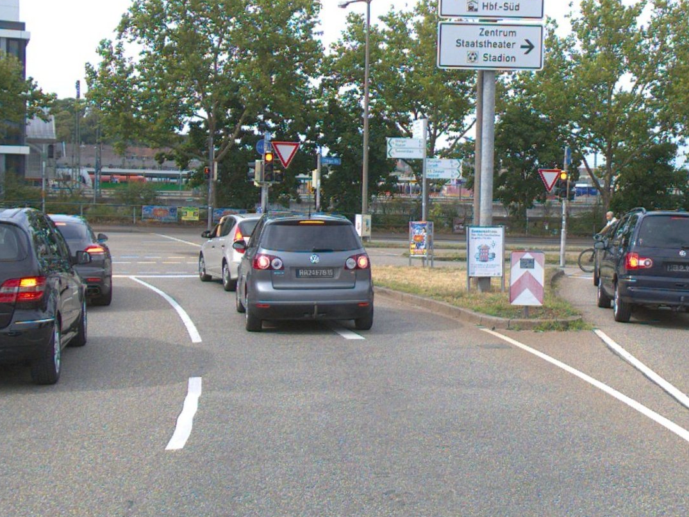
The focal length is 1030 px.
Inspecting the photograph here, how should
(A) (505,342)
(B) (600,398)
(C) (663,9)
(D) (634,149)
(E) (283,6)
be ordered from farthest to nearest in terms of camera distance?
1. (D) (634,149)
2. (C) (663,9)
3. (E) (283,6)
4. (A) (505,342)
5. (B) (600,398)

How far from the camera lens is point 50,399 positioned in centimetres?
938

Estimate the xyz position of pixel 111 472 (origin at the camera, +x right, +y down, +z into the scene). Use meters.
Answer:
(-1.44, 1.27, 6.63)

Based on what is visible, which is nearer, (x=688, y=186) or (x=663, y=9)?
(x=663, y=9)

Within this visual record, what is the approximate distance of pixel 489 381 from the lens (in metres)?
10.3

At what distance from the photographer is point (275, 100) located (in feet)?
165

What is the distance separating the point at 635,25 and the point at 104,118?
31575 mm

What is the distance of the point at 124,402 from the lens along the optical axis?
29.8 feet

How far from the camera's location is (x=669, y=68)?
58.1 meters

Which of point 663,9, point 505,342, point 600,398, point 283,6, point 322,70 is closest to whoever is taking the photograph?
point 600,398

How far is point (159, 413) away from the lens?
867cm

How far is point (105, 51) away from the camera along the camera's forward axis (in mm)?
51052

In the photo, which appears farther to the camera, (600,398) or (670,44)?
(670,44)

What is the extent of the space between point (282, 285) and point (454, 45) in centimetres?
683

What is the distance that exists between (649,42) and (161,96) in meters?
28.1

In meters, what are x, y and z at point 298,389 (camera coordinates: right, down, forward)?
(-0.42, 1.16, 9.82)

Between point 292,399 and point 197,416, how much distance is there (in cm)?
125

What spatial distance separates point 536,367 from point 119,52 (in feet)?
142

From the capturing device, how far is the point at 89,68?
2006 inches

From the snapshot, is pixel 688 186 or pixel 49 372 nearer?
pixel 49 372

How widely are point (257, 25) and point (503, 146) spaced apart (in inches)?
684

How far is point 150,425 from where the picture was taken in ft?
26.8

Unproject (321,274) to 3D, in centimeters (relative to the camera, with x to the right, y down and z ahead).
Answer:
(-30, 20, 1380)
